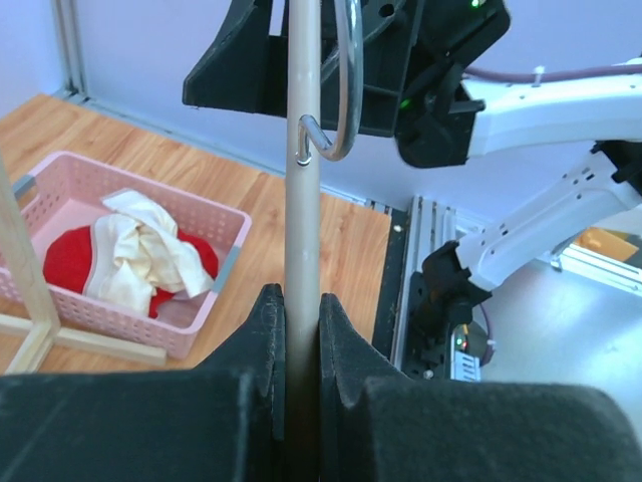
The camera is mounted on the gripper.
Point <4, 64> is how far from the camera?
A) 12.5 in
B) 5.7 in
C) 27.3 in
C) 27.3 in
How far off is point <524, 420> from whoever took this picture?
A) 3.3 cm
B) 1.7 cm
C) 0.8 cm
A) 3.3 cm
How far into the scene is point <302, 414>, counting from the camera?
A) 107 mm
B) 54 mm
A) 107 mm
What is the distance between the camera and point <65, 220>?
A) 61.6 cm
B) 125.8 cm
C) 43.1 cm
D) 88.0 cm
A) 61.6 cm
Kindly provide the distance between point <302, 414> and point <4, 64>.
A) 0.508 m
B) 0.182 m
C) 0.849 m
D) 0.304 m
C) 0.849 m
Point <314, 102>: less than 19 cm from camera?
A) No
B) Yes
B) Yes
